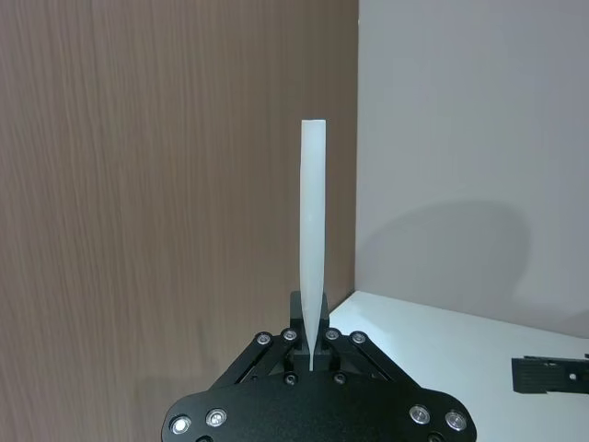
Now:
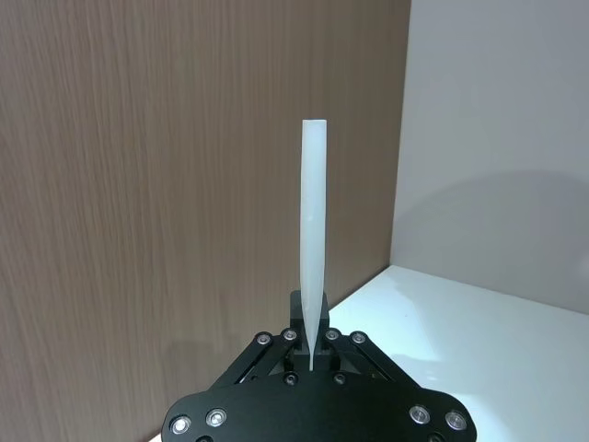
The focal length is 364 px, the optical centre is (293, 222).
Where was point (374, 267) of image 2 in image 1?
[340, 294]
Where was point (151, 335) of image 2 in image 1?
[127, 373]
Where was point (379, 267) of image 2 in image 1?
[345, 293]
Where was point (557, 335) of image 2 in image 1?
[504, 349]
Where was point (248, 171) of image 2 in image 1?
[216, 214]
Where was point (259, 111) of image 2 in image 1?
[224, 160]
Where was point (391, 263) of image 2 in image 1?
[356, 289]
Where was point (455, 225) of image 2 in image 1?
[412, 250]
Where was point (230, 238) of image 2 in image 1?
[200, 276]
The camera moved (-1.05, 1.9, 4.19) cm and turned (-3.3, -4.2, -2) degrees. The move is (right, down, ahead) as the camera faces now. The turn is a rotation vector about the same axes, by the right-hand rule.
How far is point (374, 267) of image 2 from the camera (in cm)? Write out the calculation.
Match in image 1: (340, 294)
Lens distortion: small
Corrected for the turn = (340, 294) rotated by (3.3, 4.2, 2) degrees = (365, 275)
Disparity in x = 365 - 374 = -9 px, too small to triangulate
Estimated depth ≈ 75.4 cm
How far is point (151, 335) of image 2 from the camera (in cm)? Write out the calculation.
Match in image 1: (127, 373)
Lens distortion: small
Corrected for the turn = (127, 373) rotated by (3.3, 4.2, 2) degrees = (157, 340)
Disparity in x = 157 - 151 = 6 px, too small to triangulate
Estimated depth ≈ 34.9 cm
